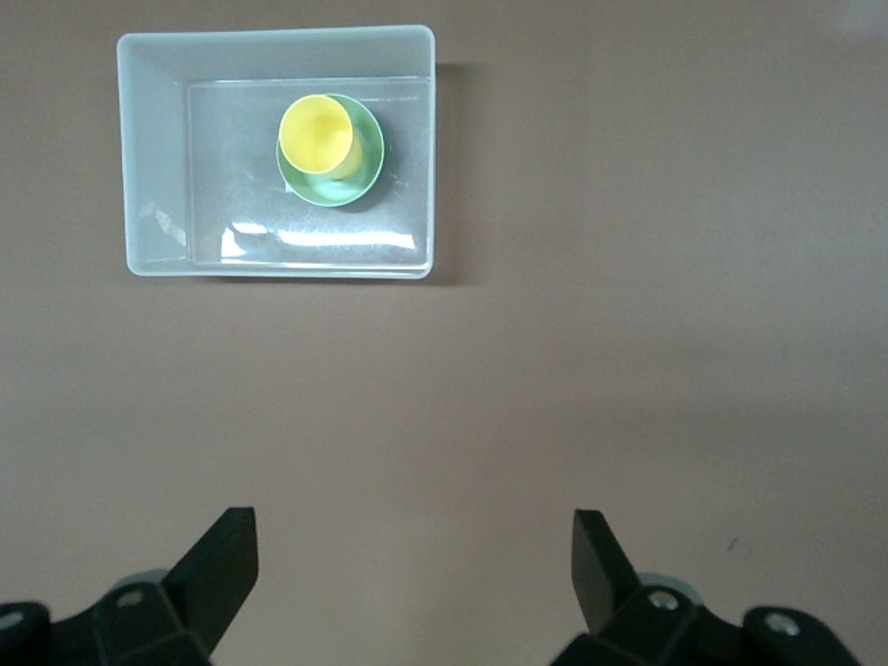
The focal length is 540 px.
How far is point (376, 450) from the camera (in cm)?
65.8
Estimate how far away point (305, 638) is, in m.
0.694
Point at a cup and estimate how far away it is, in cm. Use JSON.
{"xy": [319, 139], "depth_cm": 55.4}
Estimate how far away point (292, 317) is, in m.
0.649
